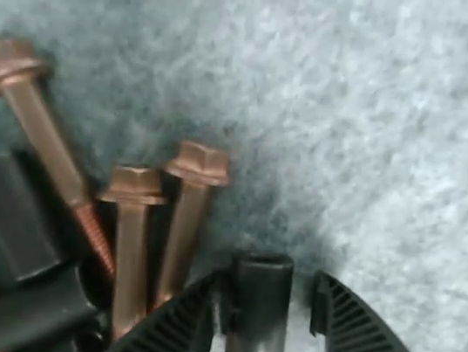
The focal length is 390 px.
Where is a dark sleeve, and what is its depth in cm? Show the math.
Position in the image: (256, 323)
Edge pixels: (232, 315), (286, 321)
Apparent size = √((286 - 232)² + (321 - 315)²) = 54 px
True size ≈ 1.5 cm
Distance from the camera = focal length × true size / apparent size = 390 × 1.5 / 54 = 10.8 cm
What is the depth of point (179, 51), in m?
0.113
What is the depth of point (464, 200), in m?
0.114
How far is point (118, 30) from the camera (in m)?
0.113
